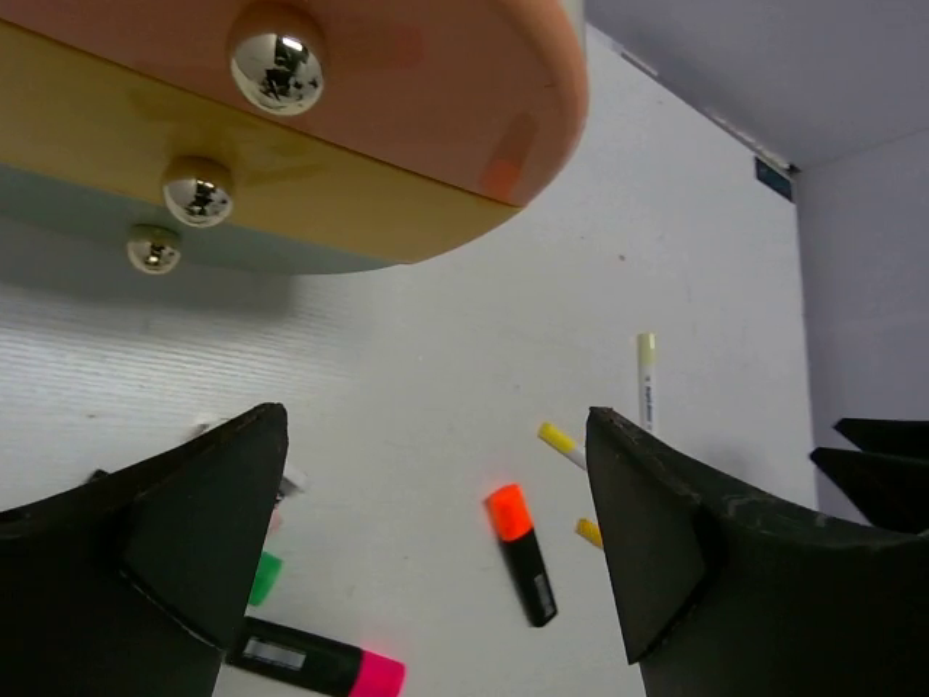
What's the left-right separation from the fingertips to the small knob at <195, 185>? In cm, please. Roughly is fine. Close to 8 centimeters to the left.
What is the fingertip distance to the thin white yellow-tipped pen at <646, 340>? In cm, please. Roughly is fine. Around 44 centimeters, I'd say.
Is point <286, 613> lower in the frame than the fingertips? Yes.
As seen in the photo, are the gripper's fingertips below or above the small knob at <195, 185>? In the photo, the gripper's fingertips are below the small knob at <195, 185>.
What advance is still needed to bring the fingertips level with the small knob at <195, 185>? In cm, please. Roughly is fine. Roughly 7 centimeters.
